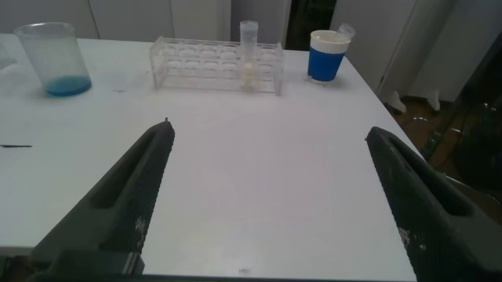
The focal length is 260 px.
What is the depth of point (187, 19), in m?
1.229
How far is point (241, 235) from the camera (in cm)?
26.6
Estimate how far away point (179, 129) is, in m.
0.390
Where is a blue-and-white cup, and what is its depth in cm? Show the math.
Position in the image: (330, 41)
Edge pixels: (327, 81), (331, 31)
Size in the image = sqrt((331 - 327)**2 + (81 - 31)**2) = 50 px
True size ~ 10.2 cm
Depth = focal length * true size / size in the image = 260 * 10.2 / 50 = 53.0 cm
